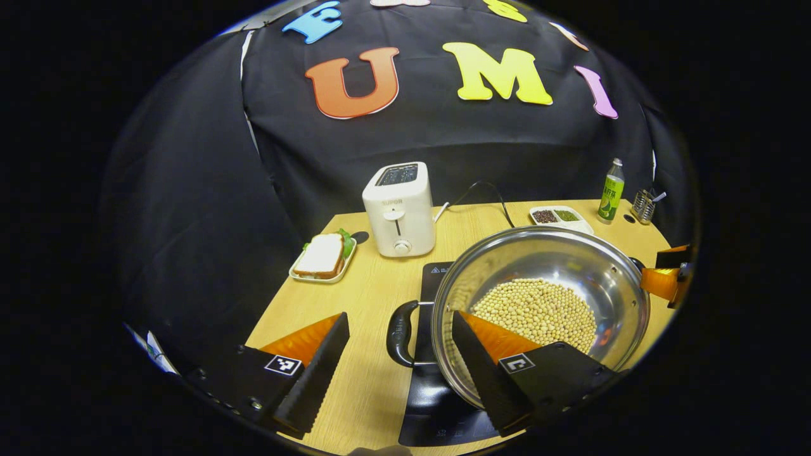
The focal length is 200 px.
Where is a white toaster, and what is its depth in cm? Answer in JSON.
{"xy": [399, 209], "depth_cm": 33.7}
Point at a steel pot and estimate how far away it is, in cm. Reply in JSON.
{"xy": [557, 265], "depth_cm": 21.1}
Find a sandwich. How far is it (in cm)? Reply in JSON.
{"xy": [323, 256], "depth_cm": 37.6}
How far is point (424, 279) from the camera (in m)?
0.294
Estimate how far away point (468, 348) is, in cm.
10.2
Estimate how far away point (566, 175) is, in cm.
50.8
